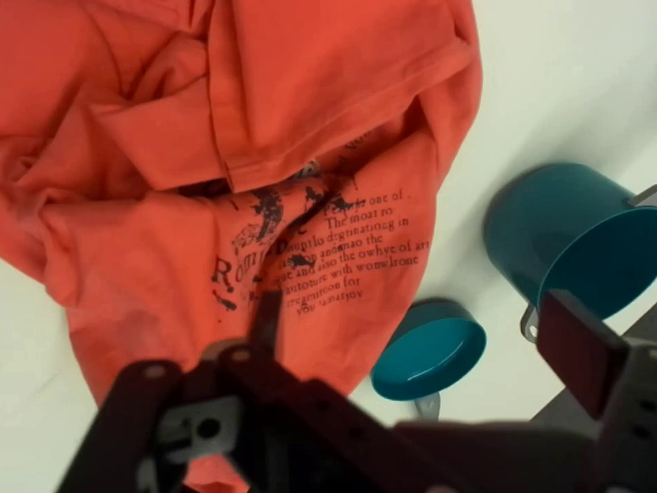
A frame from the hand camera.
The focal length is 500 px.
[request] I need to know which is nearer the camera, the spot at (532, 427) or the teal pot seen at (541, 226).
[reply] Should be the spot at (532, 427).
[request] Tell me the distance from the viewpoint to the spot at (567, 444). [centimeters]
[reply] 9.2cm or so.
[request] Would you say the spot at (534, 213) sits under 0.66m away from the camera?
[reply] Yes
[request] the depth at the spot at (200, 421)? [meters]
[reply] I'd say 0.113m.
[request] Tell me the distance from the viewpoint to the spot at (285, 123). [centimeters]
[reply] Around 28.2cm.
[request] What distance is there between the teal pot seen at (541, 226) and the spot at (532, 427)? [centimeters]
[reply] Around 30.2cm.
